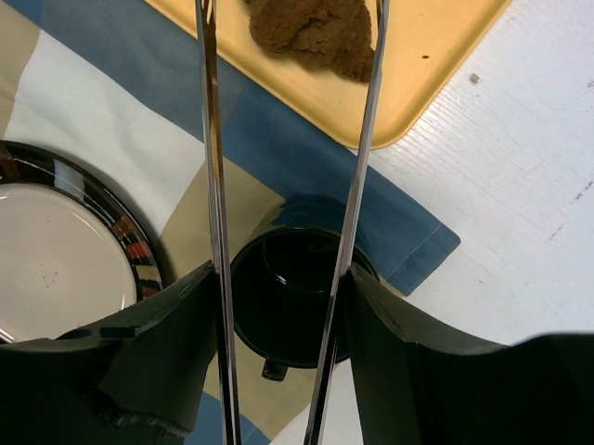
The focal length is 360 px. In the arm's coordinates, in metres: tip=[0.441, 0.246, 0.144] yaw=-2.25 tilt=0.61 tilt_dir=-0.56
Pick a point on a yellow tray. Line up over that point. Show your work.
Yellow tray: pixel (432, 36)
Where the gripper would land: (291, 239)
Gap right in the image ≈ 0.079 m
Gap up in the image ≈ 0.111 m
Image right, in the arm's axes = (cos(yaw), sin(yaw)) = (cos(-2.25), sin(-2.25)) = (-0.628, -0.778)
Image up, in the arm's axes = (-sin(yaw), cos(yaw)) = (0.778, -0.628)
Move = gap right * image right + gap up * image up = 0.079 * (-0.628, -0.778) + 0.111 * (0.778, -0.628) = (0.037, -0.131) m
Goal = tip + move = (0.441, 0.246) + (0.037, -0.131) = (0.478, 0.115) m
Distance to move = sqrt(0.037^2 + (-0.131)^2) = 0.136 m
Lined up already (within 0.02 m)? 0.136 >= 0.02, so no
